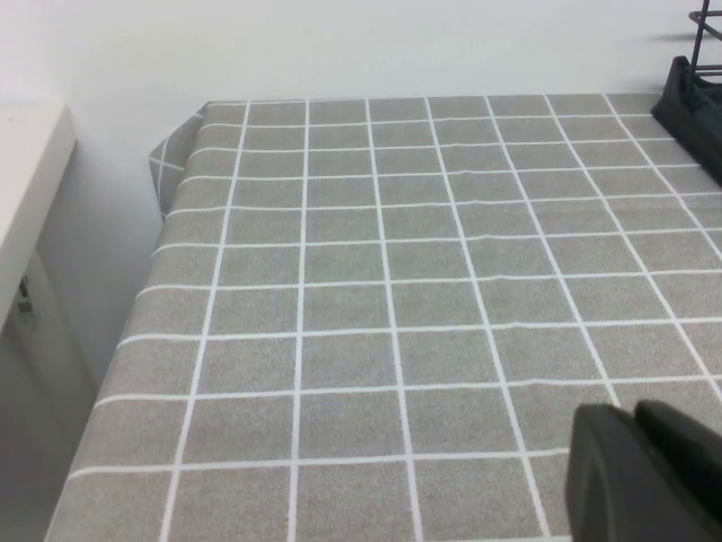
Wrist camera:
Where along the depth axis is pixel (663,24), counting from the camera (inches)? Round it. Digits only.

21

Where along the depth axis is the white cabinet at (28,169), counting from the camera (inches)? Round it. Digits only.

19

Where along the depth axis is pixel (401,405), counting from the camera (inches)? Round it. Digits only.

12

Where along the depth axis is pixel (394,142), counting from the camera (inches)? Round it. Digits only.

20

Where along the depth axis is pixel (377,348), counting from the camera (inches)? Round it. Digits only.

14

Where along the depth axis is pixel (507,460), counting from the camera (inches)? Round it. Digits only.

12

